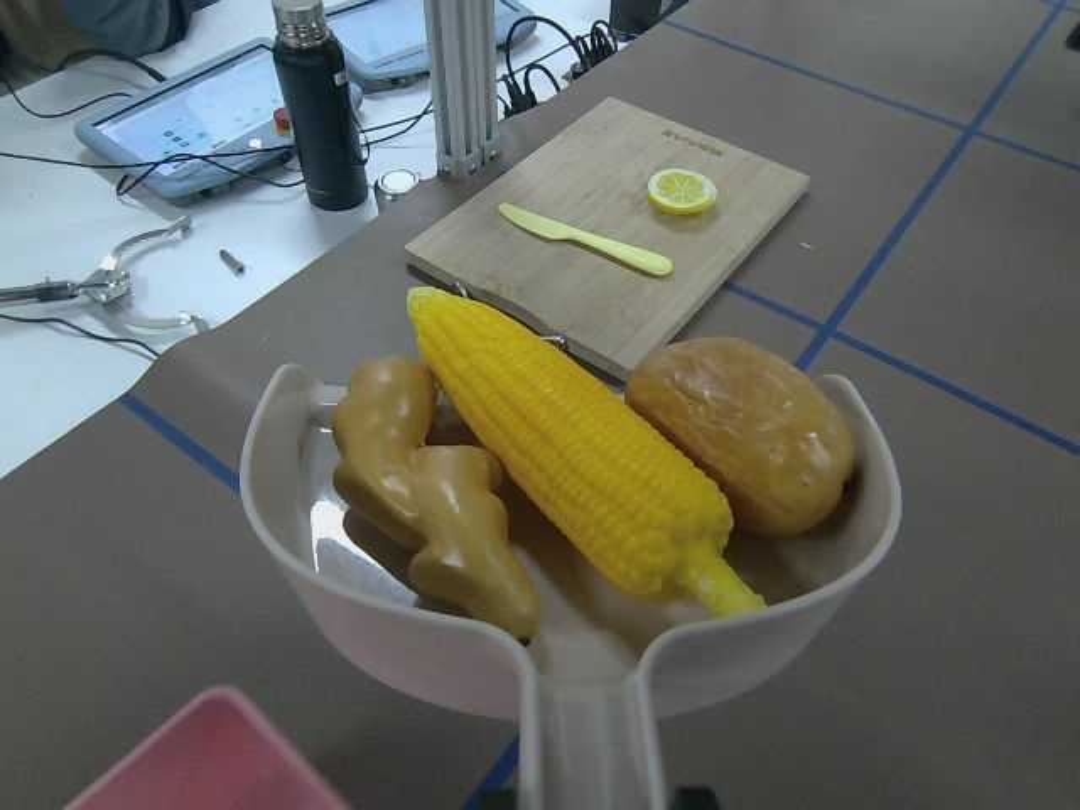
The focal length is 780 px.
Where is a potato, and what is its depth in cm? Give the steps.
Location: (751, 421)
Opposite edges: (678, 342), (826, 513)
Size in the image = √((826 - 678)² + (513 - 342)²) = 226 px
Actual size ≈ 7.3 cm
Distance = focal length · actual size / size in the image = 780 · 7.3 / 226 = 25.2 cm
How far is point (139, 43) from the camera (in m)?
1.10
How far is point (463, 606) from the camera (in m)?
0.23
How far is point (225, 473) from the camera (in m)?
0.55
